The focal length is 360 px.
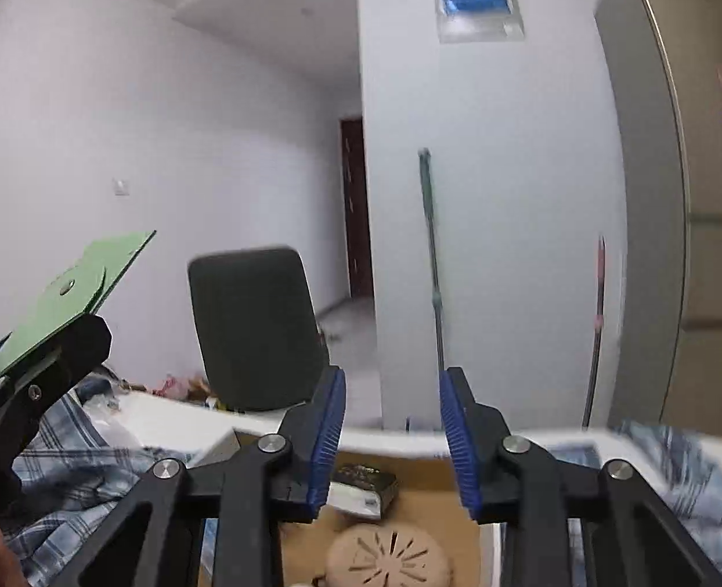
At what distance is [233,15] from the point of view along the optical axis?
1742 millimetres

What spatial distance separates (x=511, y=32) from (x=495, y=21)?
0.08 m

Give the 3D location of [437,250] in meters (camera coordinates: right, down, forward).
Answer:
(0.275, -0.155, 1.263)

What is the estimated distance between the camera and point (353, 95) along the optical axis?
3.85 metres

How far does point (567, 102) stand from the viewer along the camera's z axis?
0.97m

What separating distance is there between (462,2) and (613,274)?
1.19m

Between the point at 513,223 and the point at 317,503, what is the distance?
4.046ft

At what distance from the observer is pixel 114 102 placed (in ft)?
4.42

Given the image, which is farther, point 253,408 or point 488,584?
point 253,408

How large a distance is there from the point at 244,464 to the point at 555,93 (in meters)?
1.37

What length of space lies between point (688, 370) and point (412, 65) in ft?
4.43

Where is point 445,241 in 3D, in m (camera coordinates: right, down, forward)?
(0.302, -0.187, 1.246)

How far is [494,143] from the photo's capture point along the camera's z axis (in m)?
1.11

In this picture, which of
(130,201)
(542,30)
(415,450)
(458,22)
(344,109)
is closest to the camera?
(415,450)

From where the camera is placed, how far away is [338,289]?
4.12 meters

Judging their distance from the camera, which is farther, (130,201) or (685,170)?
(130,201)

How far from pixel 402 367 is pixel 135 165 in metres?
1.73

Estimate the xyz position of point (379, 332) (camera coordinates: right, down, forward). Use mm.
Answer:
(74, 154, 1410)

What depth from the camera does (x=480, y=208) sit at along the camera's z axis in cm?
117.6

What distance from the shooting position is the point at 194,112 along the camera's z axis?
6.340 ft

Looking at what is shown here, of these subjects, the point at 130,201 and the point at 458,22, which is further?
the point at 130,201

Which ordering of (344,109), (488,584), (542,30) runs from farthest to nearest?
(344,109)
(542,30)
(488,584)

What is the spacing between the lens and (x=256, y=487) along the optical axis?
66mm
